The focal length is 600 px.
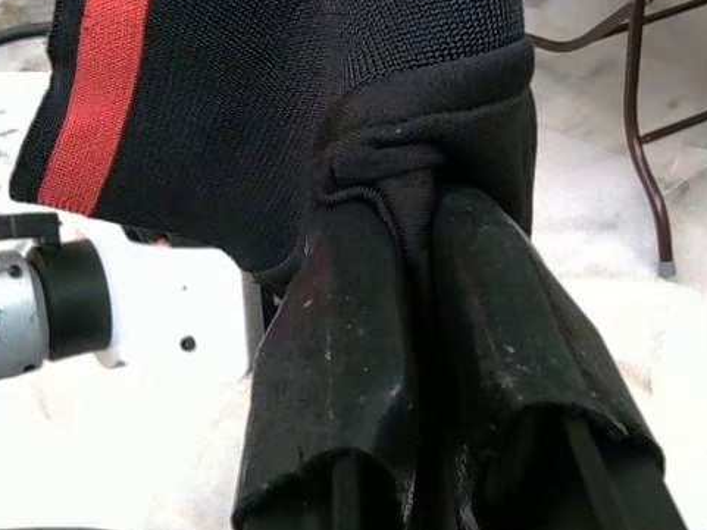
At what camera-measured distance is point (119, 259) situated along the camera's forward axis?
0.255 m

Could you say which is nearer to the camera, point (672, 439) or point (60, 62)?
point (60, 62)

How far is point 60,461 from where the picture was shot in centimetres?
85.4

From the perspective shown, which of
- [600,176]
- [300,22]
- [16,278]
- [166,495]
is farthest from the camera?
[600,176]

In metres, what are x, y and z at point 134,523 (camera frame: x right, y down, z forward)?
(-0.291, 0.344, 0.816)

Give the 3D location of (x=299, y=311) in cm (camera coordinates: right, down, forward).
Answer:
(-0.6, 0.5, 6.6)

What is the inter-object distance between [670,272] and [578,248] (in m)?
0.148

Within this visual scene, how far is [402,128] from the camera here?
0.272ft

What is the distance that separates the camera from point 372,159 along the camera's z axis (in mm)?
83

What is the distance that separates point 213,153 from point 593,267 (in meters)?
0.944

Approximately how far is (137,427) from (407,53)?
0.885 m

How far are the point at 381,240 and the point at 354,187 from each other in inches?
0.52

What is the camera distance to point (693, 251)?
97.5cm

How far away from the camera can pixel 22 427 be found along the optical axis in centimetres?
87.7

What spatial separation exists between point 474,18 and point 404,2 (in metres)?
0.011

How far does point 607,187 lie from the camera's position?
1.041 m

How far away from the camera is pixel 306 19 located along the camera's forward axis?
0.339ft

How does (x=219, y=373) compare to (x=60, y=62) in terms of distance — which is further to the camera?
(x=219, y=373)

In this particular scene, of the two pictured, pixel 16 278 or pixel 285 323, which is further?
pixel 16 278

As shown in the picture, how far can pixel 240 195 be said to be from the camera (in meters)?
0.131

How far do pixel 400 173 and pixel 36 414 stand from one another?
95.9cm

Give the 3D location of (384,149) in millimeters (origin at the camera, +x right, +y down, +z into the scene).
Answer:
(5, -16, 83)

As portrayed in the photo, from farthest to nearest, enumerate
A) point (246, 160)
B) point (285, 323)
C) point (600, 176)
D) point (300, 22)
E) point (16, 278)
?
point (600, 176), point (16, 278), point (246, 160), point (300, 22), point (285, 323)
